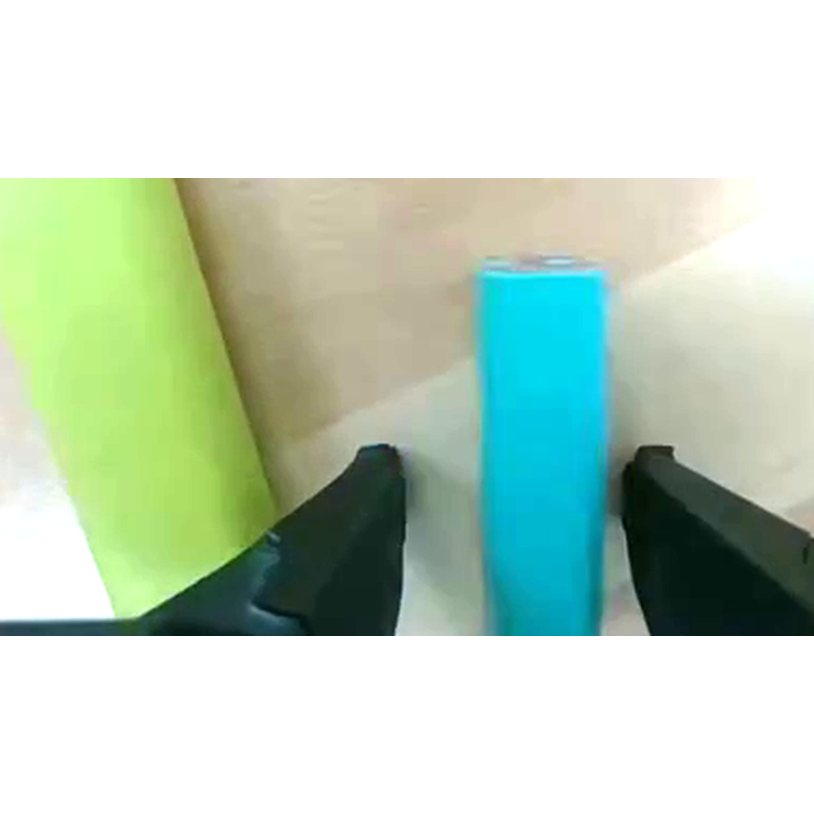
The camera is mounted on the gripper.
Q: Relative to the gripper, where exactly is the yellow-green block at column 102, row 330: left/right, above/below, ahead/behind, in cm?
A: 5.3 cm to the left, 2.9 cm up and 1.6 cm back, relative to the hand.
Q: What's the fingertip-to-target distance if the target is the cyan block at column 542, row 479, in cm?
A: Close to 2.3 cm.
